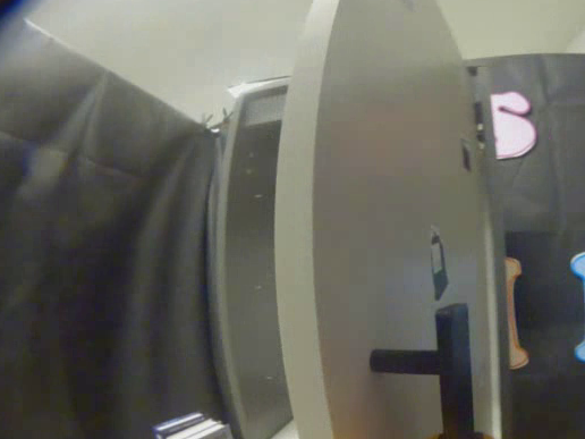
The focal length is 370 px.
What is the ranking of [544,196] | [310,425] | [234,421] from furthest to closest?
1. [234,421]
2. [544,196]
3. [310,425]

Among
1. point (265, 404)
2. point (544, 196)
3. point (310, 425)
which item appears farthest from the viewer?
point (544, 196)

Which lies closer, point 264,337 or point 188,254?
point 264,337

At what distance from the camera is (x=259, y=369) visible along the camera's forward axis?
547mm

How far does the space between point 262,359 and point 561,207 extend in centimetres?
77.7

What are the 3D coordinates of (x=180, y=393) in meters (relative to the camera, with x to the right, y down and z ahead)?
(-0.406, 0.556, 1.021)

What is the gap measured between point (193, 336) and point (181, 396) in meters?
0.22

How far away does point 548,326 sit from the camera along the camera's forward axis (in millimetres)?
693

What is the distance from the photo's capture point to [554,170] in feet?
2.48

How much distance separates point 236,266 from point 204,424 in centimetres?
50.2

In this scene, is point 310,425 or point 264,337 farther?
point 264,337

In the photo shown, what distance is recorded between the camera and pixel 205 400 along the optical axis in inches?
42.00

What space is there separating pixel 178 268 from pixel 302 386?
1.11 meters

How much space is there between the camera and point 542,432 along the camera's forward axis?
63.2cm

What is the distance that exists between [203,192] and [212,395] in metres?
0.74

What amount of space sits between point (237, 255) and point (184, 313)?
2.172 feet

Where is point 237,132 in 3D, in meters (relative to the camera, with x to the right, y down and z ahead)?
(-0.099, -0.158, 0.587)

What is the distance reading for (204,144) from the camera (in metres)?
1.29

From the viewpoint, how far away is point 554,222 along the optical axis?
2.404ft

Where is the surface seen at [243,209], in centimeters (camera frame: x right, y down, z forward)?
(-8.0, -2.0, 59.2)

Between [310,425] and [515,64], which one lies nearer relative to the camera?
[310,425]

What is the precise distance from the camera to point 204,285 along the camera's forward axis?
1193 millimetres

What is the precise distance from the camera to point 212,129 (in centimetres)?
132.5
